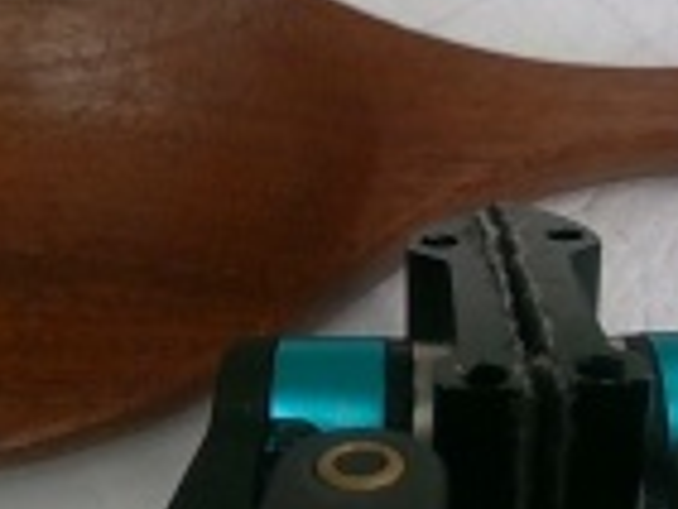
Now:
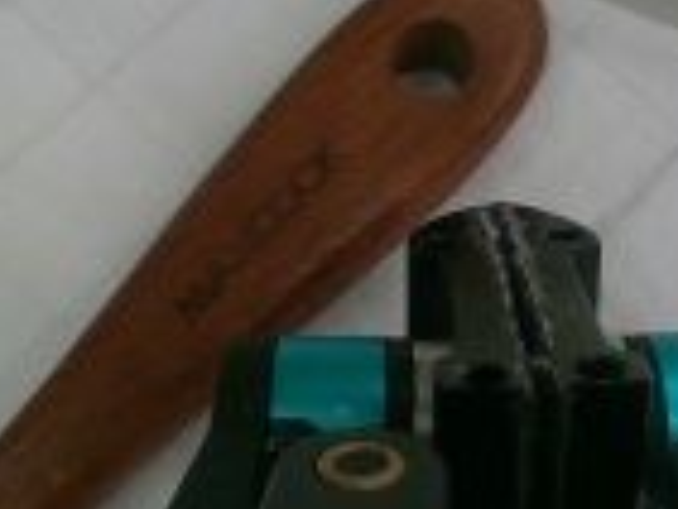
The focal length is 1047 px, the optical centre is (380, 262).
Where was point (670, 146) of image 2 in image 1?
out of view
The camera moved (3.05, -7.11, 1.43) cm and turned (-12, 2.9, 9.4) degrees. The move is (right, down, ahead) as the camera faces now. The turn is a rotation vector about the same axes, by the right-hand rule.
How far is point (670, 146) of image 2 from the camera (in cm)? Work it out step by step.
Match in image 1: out of view, so can't triangulate
Depth: about 13.3 cm
